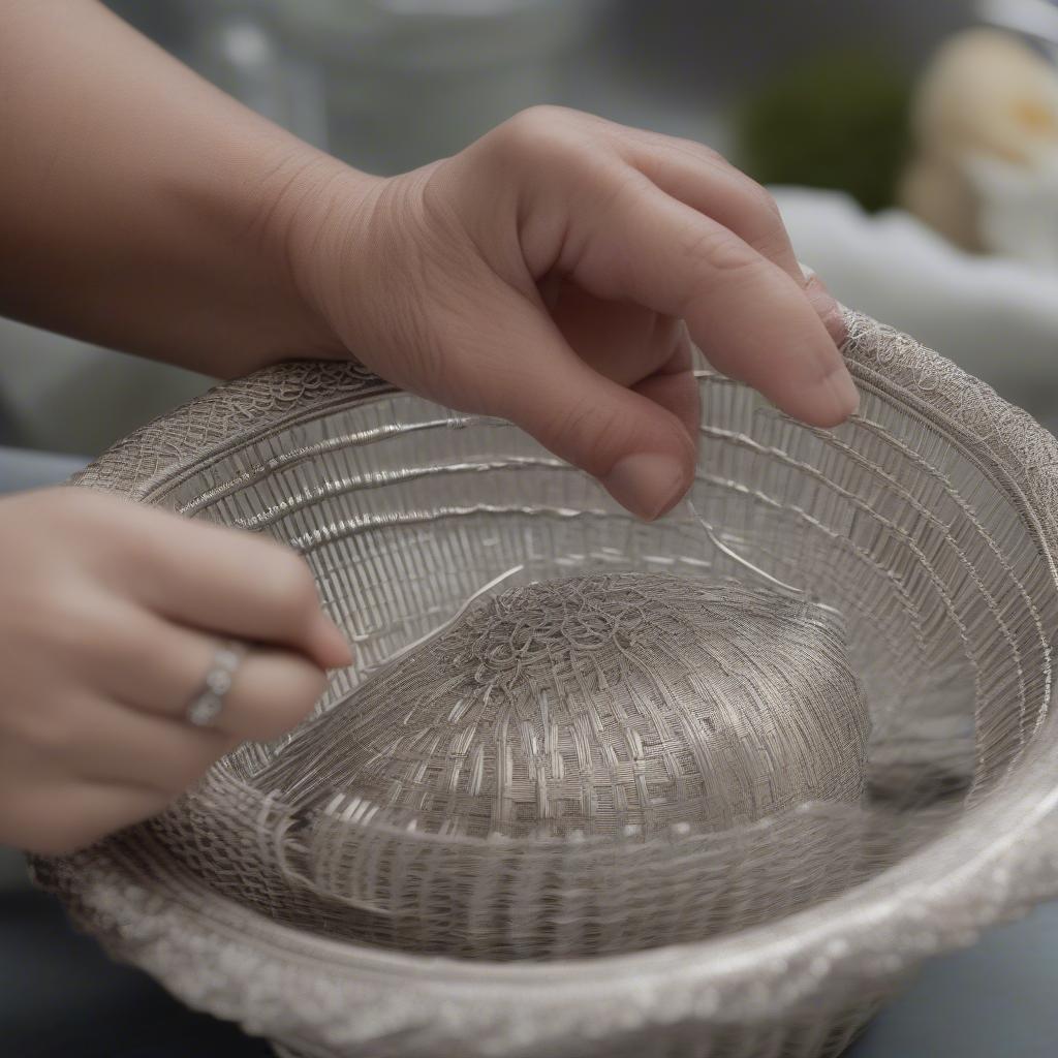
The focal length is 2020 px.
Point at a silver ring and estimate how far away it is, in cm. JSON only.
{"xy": [216, 685], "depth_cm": 43.3}
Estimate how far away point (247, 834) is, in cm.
48.0
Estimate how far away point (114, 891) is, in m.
0.454
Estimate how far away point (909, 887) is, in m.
0.427
